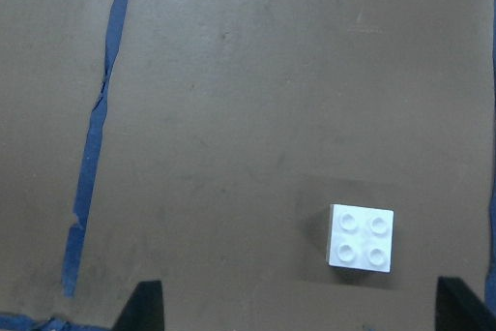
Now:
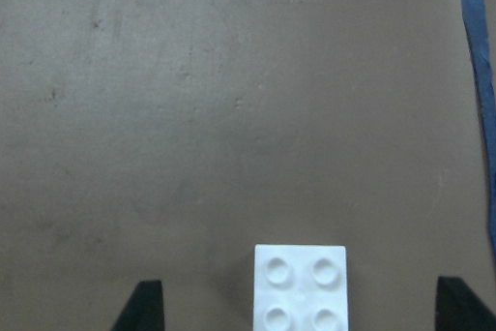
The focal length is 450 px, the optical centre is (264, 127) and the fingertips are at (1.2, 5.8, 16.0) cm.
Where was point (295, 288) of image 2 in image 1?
[358, 234]
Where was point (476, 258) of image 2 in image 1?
[478, 227]
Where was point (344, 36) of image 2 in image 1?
[404, 61]
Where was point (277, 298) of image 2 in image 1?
[347, 239]
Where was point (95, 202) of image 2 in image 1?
[221, 164]
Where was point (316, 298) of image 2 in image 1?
[372, 241]
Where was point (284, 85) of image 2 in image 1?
[357, 94]
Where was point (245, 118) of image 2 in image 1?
[327, 115]
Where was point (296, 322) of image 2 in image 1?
[358, 255]
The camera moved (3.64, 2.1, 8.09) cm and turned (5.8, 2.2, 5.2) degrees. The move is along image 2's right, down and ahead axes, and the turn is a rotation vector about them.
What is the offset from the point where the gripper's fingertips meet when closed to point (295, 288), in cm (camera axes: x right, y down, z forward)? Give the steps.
Same point in image 1: (358, 234)
Lens distortion: small
Corrected for the turn = (358, 234) rotated by (-5.8, -2.2, -5.2) degrees = (354, 274)
Parallax in x = 354 - 295 = 59 px
Pixels from centre = 354 - 264 = 90 px
Depth = (focal length * move right - pixels from centre * move ahead) / parallax = (450 * 3.64 - 90 * 8.09) / 59 = (1638 - 728.1) / 59 = 909.9 / 59 = 15.4 cm
Right of the camera = (x - centre x) * depth / focal length = (295 - 264) * 15.4 / 450 = 1.1 cm
Down from the camera = (y - centre y) * depth / focal length = (288 - 127) * 15.4 / 450 = 5.5 cm
From the fingertips = (right, down, depth) - fingertips = (1.1, 5.5, 15.4) - (1.2, 5.8, 16.0) = (-0.1, -0.3, -0.6) cm
If I closed now, would that point be between the fingertips? yes
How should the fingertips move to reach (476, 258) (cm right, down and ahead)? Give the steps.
Same point in image 1: (478, 227)
Lens distortion: small
Corrected for the turn = (478, 227) rotated by (-5.8, -2.2, -5.2) degrees = (473, 254)
Parallax in y = 254 - 258 = -4 px, too small to triangulate
Depth ≈ 17.2 cm
Right of the camera = (x - centre x) * depth / focal length = (476 - 264) * 17.2 / 450 = 8.1 cm
Down from the camera = (y - centre y) * depth / focal length = (258 - 127) * 17.2 / 450 = 5.0 cm
From the fingertips = (right, down, depth) - fingertips = (8.1, 5.0, 17.2) - (1.2, 5.8, 16.0) = (6.9, -0.8, 1.2) cm
If I closed now, would that point be between the fingertips? no
